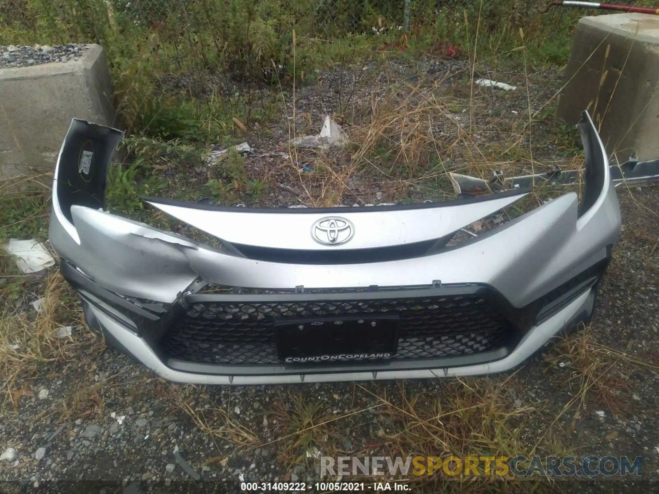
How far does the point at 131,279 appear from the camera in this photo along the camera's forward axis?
1214 millimetres

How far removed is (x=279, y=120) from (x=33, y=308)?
2235 millimetres

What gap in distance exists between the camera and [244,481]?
149 cm

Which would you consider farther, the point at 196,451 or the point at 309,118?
the point at 309,118

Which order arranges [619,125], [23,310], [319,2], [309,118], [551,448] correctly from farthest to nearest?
[319,2] → [309,118] → [619,125] → [23,310] → [551,448]

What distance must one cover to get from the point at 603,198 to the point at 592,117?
1.97 metres

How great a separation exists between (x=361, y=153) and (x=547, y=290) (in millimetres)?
1916

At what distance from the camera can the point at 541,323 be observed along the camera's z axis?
4.50 feet

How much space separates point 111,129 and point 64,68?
1265mm

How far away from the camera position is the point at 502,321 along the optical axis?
1.28 meters

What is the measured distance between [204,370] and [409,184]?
1.88 meters

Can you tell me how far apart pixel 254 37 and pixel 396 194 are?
2.10 metres

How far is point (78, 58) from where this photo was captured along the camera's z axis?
2664 mm

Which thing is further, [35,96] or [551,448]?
[35,96]

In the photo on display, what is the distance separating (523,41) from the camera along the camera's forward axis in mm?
4949

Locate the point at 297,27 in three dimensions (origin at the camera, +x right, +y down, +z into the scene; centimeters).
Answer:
(-30, -207, 403)

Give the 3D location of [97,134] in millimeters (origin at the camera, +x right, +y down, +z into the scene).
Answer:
(-900, -437, 1651)

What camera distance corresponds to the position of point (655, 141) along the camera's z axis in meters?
2.74

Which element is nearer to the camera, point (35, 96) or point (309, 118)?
point (35, 96)

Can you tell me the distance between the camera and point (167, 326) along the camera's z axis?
125 centimetres

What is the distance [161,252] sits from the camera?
3.79 ft

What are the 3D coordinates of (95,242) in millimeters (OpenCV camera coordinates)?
(-672, -14, 1226)

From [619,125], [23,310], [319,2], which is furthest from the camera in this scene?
[319,2]
